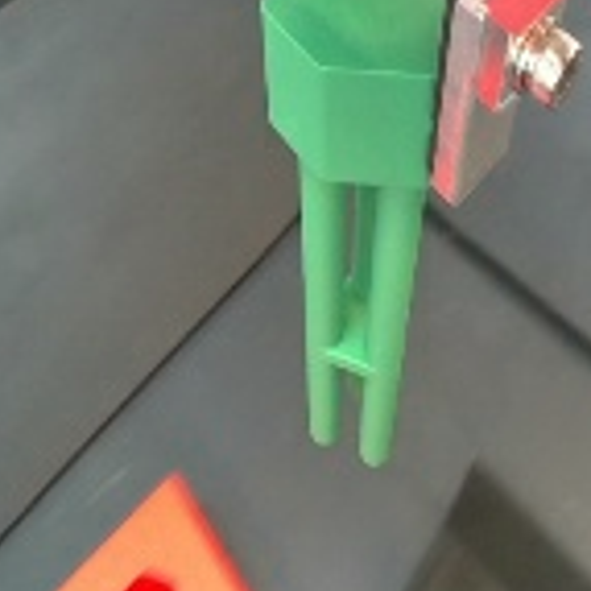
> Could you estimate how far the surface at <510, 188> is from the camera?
approximately 476 mm
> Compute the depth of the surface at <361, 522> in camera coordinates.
approximately 426 mm
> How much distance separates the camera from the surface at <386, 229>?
approximately 166 mm
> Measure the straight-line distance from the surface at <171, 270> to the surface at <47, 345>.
approximately 90 mm
